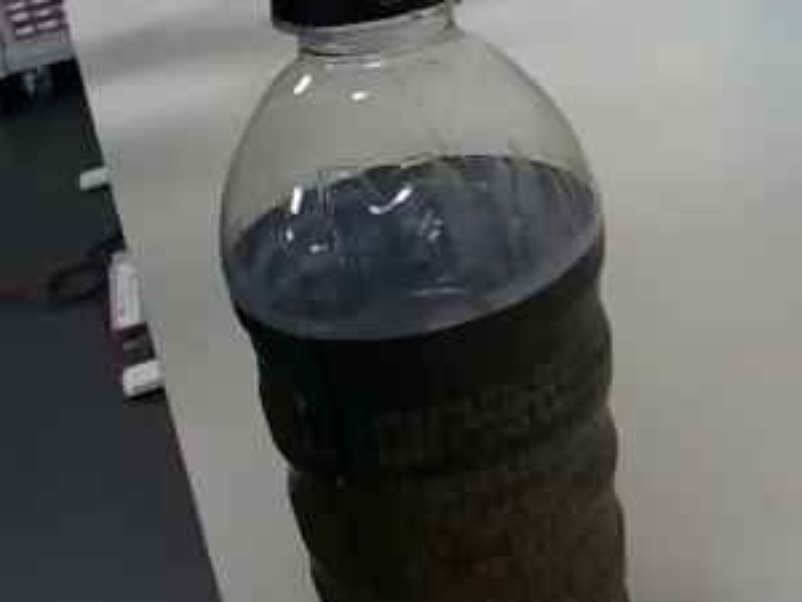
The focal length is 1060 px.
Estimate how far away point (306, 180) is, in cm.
16.4
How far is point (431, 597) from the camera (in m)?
0.197
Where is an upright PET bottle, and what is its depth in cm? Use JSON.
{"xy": [431, 335], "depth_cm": 16.4}
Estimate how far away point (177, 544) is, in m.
1.554
